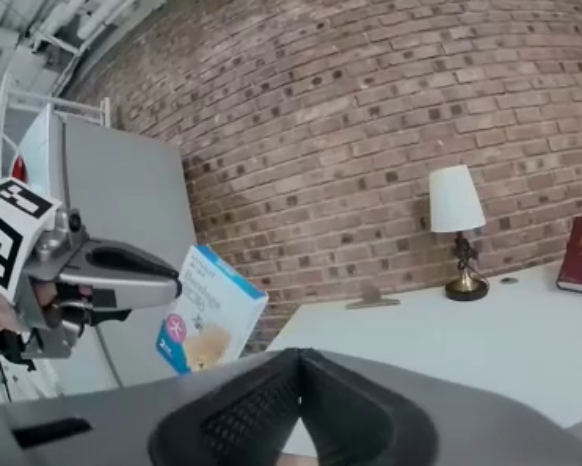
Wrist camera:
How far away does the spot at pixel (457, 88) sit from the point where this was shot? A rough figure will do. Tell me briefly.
Maybe 63 centimetres.
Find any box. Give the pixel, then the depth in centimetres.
(207, 309), 20 centimetres
